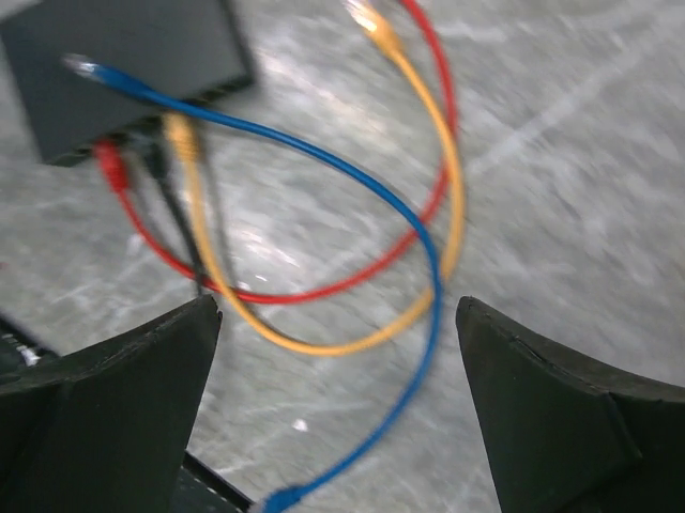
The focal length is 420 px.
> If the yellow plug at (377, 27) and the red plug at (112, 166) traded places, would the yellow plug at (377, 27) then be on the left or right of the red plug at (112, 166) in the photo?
Left.
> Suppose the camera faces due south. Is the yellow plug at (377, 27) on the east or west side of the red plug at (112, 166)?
West.
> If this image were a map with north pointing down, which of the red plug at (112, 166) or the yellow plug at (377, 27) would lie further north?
The red plug.
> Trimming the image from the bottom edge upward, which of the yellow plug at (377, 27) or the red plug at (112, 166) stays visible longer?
The yellow plug.
